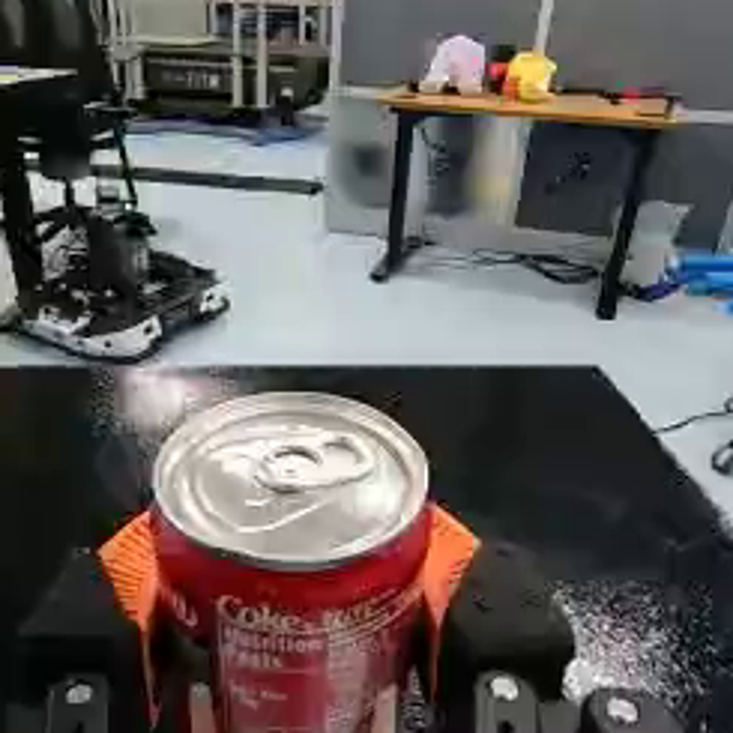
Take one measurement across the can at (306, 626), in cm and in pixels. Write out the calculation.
Real span ~ 4.6 cm
Endpoints: (178, 626), (414, 626)
Apparent span = 414 - 178 = 236 px
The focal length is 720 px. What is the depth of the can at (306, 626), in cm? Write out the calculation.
Distance = focal length * real span / apparent span = 720 * 4.6 / 236 = 14.0 cm
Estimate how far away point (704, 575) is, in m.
0.350
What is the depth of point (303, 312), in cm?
264.5
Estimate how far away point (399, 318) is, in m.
2.611
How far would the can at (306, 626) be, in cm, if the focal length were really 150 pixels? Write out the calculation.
Distance = focal length * real span / apparent span = 150 * 4.6 / 236 = 2.9 cm
